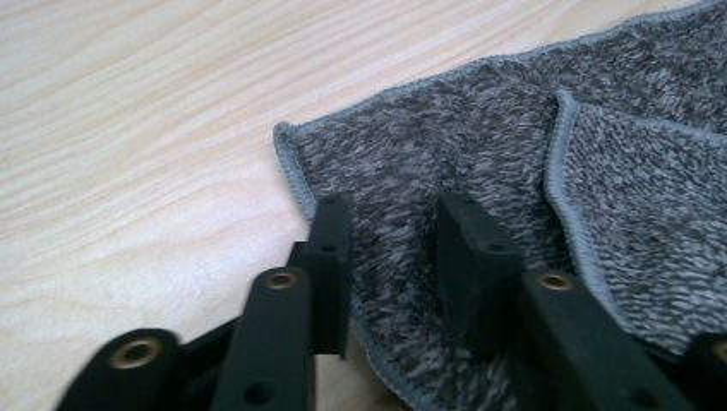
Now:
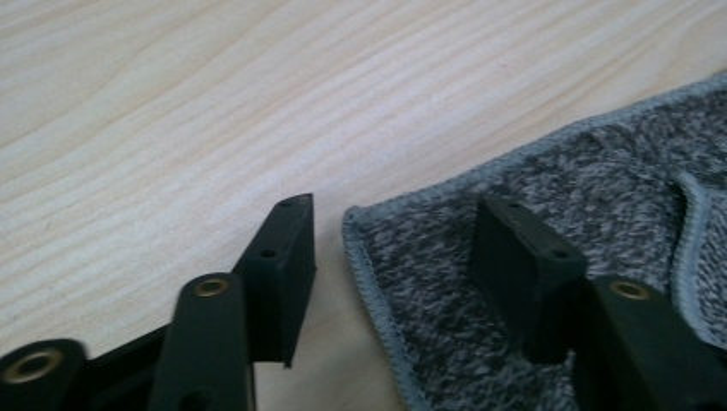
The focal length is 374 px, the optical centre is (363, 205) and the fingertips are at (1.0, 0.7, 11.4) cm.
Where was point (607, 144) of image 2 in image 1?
[501, 72]
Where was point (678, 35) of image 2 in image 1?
[562, 11]
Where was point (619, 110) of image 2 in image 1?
[519, 53]
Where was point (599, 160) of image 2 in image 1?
[494, 84]
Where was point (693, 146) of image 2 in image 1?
[580, 80]
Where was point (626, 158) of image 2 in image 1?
[517, 82]
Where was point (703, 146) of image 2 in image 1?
[588, 80]
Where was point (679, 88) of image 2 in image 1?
[571, 39]
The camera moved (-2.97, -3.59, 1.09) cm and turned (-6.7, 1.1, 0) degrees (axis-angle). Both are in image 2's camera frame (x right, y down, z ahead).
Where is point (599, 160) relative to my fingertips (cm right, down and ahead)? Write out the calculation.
In image 1: (494, 84)
Lens distortion: small
Without the rotation = (494, 84) rotated by (6.7, -1.1, 0) degrees = (492, 35)
Parallax in y = 35 - 160 = -125 px
Pixels from centre = 35 - 205 = -170 px
Depth = (focal length · move down - pixels from centre · move ahead) / parallax = (374 · (-3.59) - (-170) · 1.09) / (-125) = (-1342.66 - (-185.3)) / (-125) = -1157.36 / (-125) = 9.3 cm
Right of the camera = (x - centre x) · depth / focal length = (599 - 363) · 9.3 / 374 = 5.9 cm
Down from the camera = (y - centre y) · depth / focal length = (160 - 205) · 9.3 / 374 = -1.1 cm
Offset = (right, down, depth) - fingertips = (5.9, -1.1, 9.3) - (1.0, 0.7, 11.4) = (4.9, -1.8, -2.1) cm
Between the fingers? no
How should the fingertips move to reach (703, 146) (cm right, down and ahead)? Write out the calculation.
In image 1: (588, 80)
Lens distortion: small
Without the rotation = (588, 80) rotated by (6.7, -1.1, 0) degrees = (589, 31)
Parallax in y = 31 - 146 = -115 px
Pixels from centre = 31 - 205 = -174 px
Depth = (focal length · move down - pixels from centre · move ahead) / parallax = (374 · (-3.59) - (-174) · 1.09) / (-115) = (-1342.66 - (-189.66)) / (-115) = -1153 / (-115) = 10.0 cm
Right of the camera = (x - centre x) · depth / focal length = (703 - 363) · 10.0 / 374 = 9.1 cm
Down from the camera = (y - centre y) · depth / focal length = (146 - 205) · 10.0 / 374 = -1.6 cm
Offset = (right, down, depth) - fingertips = (9.1, -1.6, 10.0) - (1.0, 0.7, 11.4) = (8.1, -2.3, -1.4) cm
Between the fingers? no
